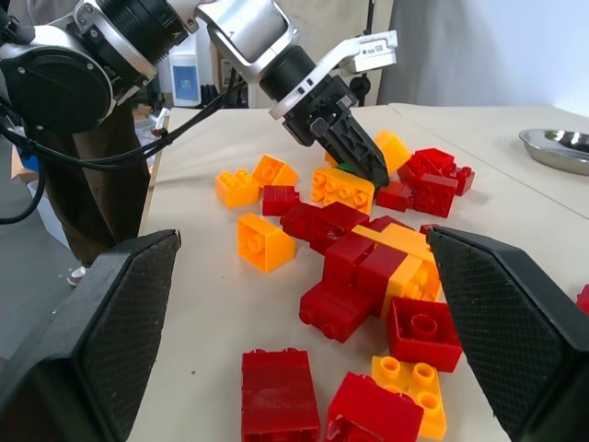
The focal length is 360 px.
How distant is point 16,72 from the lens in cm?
23.4

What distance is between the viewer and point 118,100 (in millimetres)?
284

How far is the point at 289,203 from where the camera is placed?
30.5 cm

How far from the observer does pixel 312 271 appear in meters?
0.252

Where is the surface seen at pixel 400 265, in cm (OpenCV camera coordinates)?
(6.4, 2.7, 20.9)

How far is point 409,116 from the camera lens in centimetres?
63.9

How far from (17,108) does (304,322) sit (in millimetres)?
241

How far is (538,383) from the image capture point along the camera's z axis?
6.1 centimetres

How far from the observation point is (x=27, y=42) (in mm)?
236

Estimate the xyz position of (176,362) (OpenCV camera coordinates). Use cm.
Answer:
(-5.7, 7.2, 18.2)

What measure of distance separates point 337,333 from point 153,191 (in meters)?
0.234

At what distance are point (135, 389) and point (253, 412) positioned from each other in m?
0.088

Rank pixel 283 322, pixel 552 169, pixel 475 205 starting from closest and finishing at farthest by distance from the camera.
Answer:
pixel 283 322, pixel 475 205, pixel 552 169

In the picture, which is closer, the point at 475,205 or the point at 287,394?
the point at 287,394

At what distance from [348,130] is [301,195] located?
0.264 ft

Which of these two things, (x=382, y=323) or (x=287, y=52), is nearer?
(x=382, y=323)

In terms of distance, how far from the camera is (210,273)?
0.805ft

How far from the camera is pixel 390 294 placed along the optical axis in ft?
0.659

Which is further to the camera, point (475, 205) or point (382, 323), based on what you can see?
point (475, 205)

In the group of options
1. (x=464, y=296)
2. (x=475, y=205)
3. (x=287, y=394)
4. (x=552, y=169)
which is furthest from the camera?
(x=552, y=169)

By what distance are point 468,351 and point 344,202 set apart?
23.1 centimetres

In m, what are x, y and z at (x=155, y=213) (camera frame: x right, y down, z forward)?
(-0.115, -0.005, 0.311)

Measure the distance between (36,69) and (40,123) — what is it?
1.50 inches
